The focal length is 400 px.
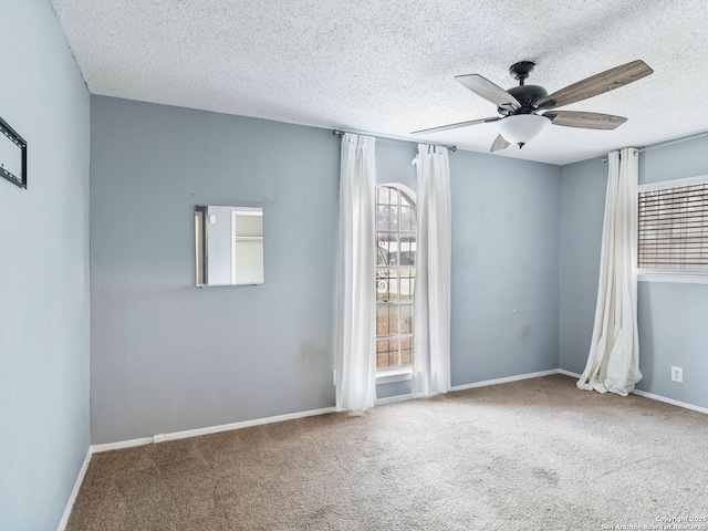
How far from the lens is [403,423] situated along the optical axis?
3281 millimetres

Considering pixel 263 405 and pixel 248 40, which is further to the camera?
pixel 263 405

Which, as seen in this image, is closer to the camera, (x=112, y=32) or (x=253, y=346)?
(x=112, y=32)

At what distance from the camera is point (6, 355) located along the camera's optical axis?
1344 mm

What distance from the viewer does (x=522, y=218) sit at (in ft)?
15.0

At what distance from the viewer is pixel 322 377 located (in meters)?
3.52

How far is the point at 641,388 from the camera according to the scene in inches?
158

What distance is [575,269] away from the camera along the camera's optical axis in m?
4.66

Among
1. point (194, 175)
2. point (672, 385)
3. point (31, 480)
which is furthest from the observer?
point (672, 385)

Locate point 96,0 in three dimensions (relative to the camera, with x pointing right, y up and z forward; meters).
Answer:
(-1.17, 1.20, 1.81)

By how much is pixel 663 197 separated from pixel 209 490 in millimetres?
4570

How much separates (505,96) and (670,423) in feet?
10.2

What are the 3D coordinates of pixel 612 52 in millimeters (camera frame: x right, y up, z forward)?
(1433, 1181, 2213)

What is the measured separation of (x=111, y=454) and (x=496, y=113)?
3774 millimetres

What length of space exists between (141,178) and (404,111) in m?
2.03

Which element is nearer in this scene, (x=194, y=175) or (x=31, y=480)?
(x=31, y=480)

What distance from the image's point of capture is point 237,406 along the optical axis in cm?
320

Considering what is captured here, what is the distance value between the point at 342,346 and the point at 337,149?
1.75 meters

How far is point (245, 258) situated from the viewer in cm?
319

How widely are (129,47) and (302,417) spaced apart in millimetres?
2891

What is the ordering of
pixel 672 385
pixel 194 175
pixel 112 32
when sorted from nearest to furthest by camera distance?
pixel 112 32
pixel 194 175
pixel 672 385

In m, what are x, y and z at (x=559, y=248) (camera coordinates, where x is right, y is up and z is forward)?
(2.48, 0.21, 4.83)

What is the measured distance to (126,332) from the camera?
9.43 feet
